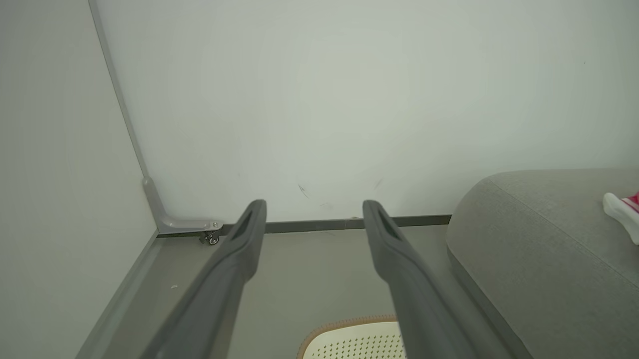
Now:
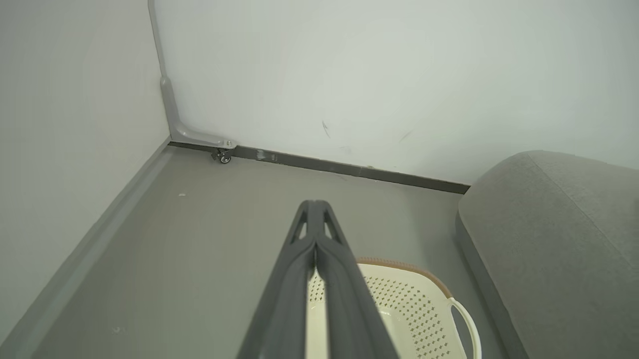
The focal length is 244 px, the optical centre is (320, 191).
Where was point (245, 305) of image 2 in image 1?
out of view
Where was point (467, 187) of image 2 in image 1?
[449, 217]
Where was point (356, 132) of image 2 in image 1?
[332, 189]
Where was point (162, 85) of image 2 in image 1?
[145, 185]
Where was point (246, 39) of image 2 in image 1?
[216, 131]
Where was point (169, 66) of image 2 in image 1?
[149, 166]
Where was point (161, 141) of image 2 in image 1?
[149, 237]
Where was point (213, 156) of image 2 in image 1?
[201, 240]
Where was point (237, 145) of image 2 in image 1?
[223, 224]
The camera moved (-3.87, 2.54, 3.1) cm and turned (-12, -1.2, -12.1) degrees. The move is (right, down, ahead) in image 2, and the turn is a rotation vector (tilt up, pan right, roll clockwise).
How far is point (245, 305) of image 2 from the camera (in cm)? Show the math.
Same point in image 1: out of view, so can't triangulate
Estimated depth ≈ 54.4 cm
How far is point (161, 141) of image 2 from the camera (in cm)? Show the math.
Same point in image 1: (149, 237)
Lens distortion: small
With the camera's turn undone = (149, 237) rotated by (12, 1.2, 12.1) degrees = (156, 150)
Disparity in y = 150 − 141 = 9 px, too small to triangulate
Estimated depth ≈ 75.4 cm
